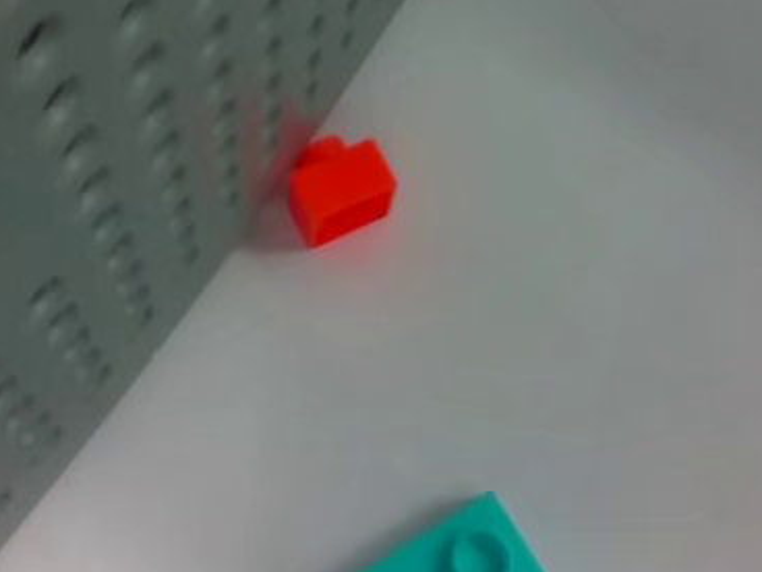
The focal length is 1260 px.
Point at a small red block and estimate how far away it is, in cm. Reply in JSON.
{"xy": [342, 187], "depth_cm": 20.0}
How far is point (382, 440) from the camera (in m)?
0.201
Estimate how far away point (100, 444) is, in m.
0.201
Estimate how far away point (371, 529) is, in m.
0.197
